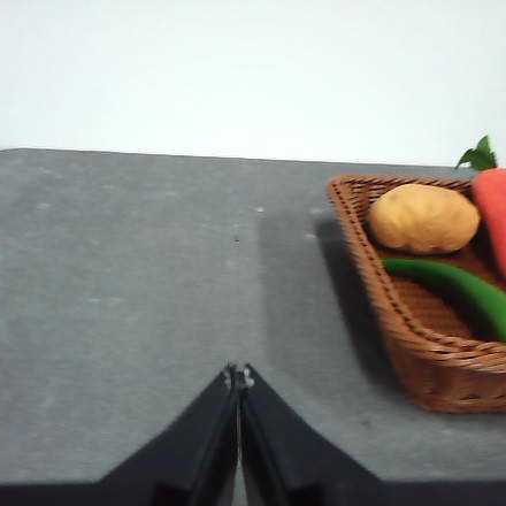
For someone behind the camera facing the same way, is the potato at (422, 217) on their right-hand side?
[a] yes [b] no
a

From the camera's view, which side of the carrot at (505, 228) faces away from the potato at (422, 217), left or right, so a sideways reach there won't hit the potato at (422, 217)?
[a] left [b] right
b

